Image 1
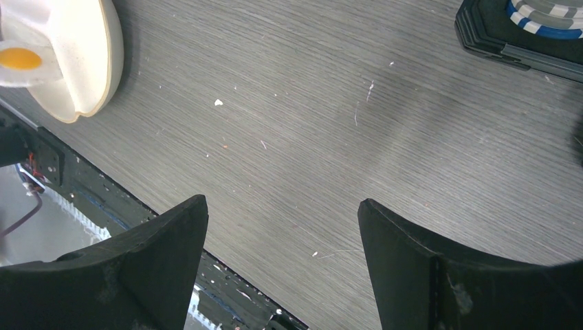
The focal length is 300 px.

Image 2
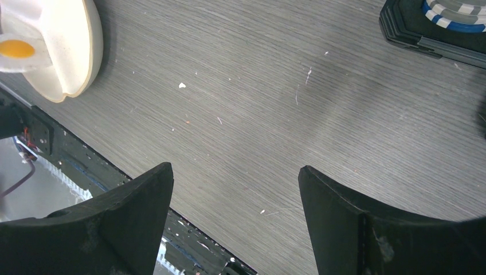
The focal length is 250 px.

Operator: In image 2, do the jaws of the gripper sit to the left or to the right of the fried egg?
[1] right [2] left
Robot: 1
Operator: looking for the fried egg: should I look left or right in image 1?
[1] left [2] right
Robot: 1
